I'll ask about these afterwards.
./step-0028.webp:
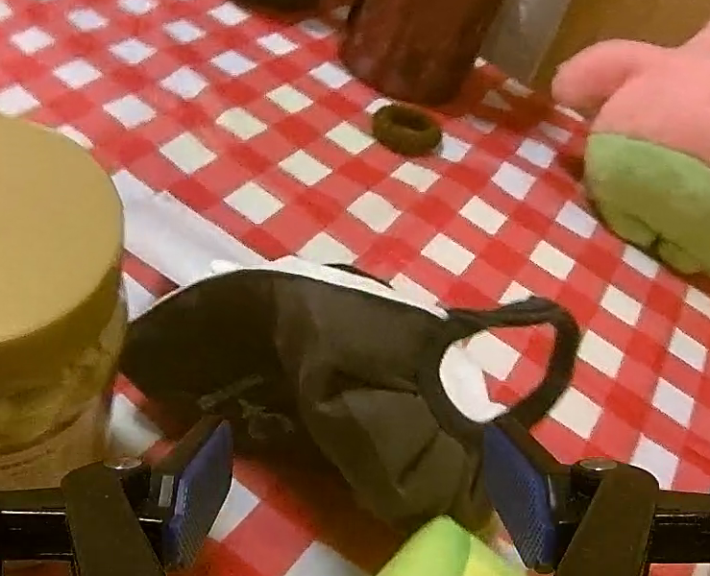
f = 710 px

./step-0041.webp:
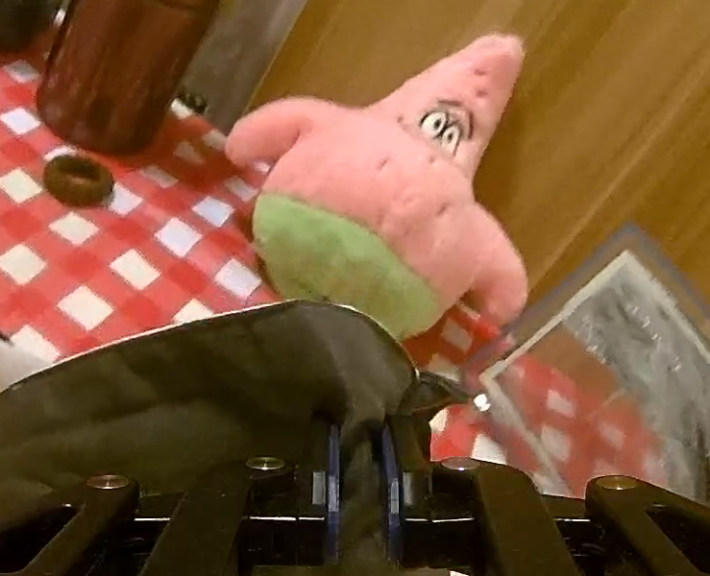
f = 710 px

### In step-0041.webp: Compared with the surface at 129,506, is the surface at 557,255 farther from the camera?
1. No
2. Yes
2

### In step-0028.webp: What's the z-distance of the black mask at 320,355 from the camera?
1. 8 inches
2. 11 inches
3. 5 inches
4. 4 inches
1

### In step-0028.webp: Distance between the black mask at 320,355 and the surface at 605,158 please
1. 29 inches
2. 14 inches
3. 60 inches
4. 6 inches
2

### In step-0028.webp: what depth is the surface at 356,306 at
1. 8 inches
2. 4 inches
1

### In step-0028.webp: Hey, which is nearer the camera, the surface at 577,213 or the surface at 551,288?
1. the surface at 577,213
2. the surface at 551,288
2

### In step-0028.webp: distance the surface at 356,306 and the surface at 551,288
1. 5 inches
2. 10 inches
2

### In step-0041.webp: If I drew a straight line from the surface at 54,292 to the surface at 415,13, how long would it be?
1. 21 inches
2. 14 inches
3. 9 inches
2

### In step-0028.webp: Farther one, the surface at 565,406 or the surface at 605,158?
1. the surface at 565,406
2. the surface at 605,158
2

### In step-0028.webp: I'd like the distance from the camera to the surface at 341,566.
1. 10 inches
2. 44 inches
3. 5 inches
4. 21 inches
1

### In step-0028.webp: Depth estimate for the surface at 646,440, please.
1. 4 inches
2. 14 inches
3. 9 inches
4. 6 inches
2

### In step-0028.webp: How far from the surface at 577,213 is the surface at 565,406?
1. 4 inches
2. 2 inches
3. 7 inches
3

